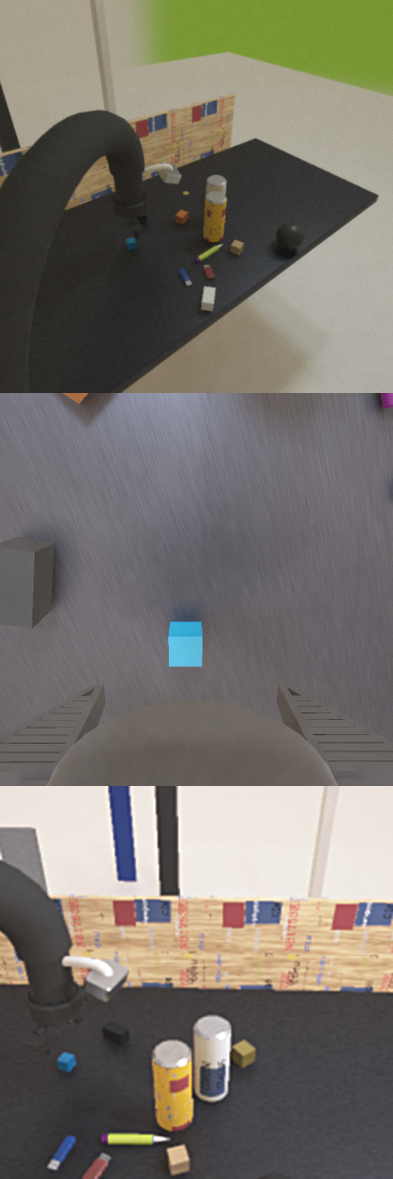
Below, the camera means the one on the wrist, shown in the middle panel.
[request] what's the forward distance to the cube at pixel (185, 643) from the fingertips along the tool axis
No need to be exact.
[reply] 5 centimeters
